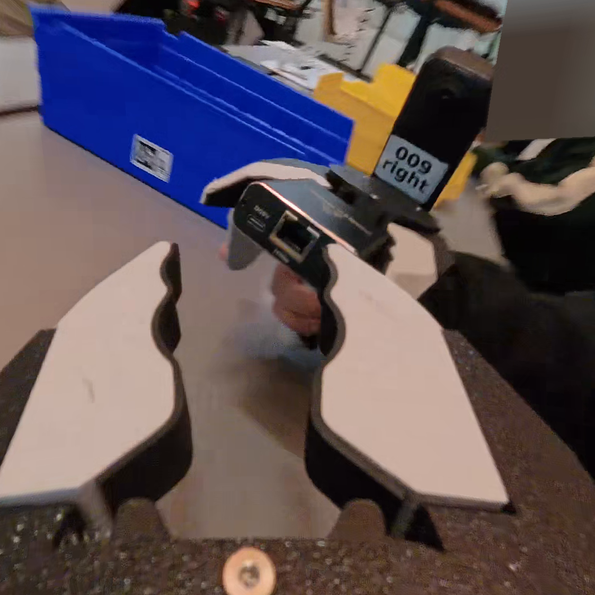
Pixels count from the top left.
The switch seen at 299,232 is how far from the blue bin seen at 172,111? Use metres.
approximately 0.260 m
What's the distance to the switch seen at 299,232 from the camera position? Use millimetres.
approximately 158 mm
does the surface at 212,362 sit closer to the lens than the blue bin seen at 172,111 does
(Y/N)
Y
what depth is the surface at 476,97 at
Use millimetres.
approximately 235 mm
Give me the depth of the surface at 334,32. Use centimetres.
approximately 103.7 cm
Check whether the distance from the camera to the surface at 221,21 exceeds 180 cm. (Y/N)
Y
